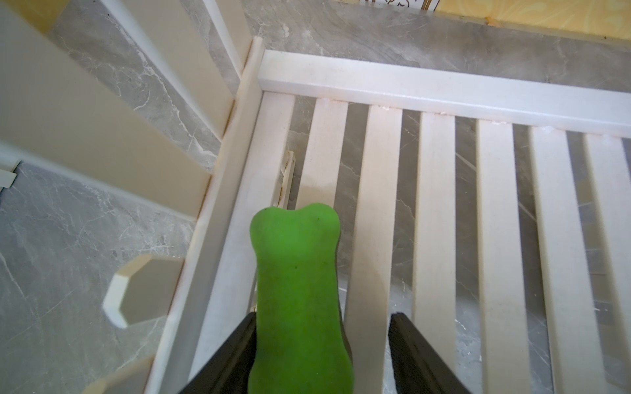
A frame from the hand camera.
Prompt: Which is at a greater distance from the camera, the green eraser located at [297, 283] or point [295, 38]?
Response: Point [295, 38] is further.

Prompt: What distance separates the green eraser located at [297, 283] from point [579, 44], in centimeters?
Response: Close to 49.8 cm.

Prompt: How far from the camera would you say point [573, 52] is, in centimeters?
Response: It's 31.0 cm away.

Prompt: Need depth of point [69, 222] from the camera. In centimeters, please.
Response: Somewhere near 24.2 cm.

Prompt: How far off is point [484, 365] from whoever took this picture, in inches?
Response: Around 3.8 in.

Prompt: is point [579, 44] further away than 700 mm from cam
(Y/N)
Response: N

